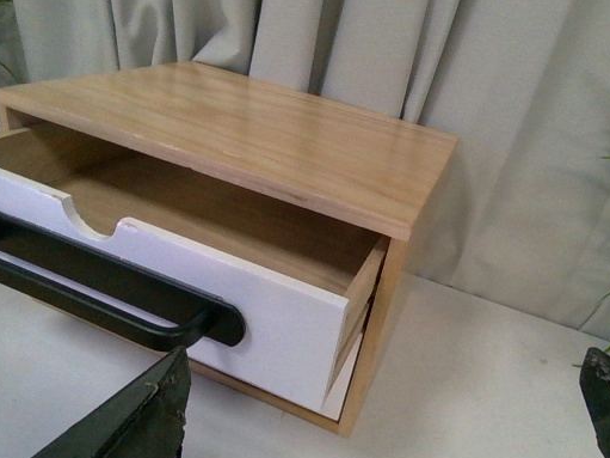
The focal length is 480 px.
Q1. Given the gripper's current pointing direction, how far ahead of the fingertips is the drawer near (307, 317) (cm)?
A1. 12.1 cm more.

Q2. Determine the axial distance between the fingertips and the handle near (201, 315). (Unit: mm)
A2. The handle near (201, 315): 130 mm.

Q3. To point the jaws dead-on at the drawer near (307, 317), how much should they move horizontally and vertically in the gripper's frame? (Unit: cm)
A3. The gripper should go 2.5 cm to the left and 8.3 cm down.

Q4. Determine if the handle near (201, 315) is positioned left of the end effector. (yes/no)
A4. yes

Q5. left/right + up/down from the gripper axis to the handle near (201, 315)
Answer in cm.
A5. The alignment correction needed for the handle near (201, 315) in gripper coordinates is 8.3 cm to the left and 8.9 cm down.

